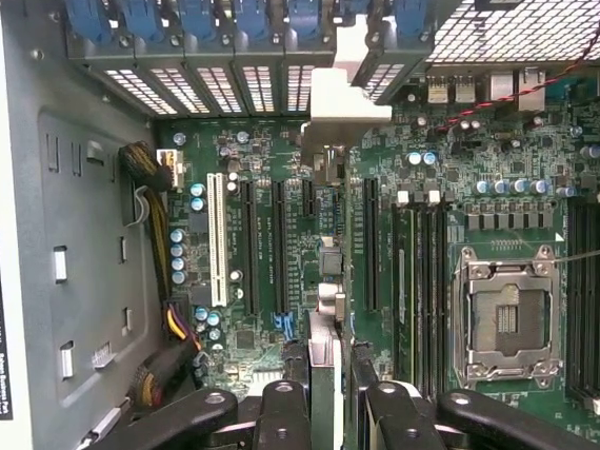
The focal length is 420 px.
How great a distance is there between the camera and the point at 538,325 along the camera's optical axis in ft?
0.932

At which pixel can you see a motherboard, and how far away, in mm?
[473,189], 281 mm

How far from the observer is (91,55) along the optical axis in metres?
0.169

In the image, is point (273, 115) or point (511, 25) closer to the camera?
point (511, 25)

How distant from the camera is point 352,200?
27.9 cm

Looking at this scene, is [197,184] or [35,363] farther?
[197,184]

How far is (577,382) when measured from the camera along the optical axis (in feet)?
0.939

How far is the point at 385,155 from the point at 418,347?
0.133m

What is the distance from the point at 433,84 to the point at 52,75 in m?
0.211

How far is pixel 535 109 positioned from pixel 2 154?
0.273 meters

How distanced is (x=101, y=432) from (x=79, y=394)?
23 mm

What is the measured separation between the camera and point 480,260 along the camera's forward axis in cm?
28.2

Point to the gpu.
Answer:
(325, 326)

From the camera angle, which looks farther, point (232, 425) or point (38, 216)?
point (38, 216)

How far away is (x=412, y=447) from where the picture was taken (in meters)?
0.079

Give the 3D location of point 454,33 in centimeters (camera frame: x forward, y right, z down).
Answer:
(20.5, 7.6, -9.4)

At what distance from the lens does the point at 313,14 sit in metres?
0.159

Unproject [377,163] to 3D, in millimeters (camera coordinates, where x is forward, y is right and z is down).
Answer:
(280, 52, -41)

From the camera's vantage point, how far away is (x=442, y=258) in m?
0.281
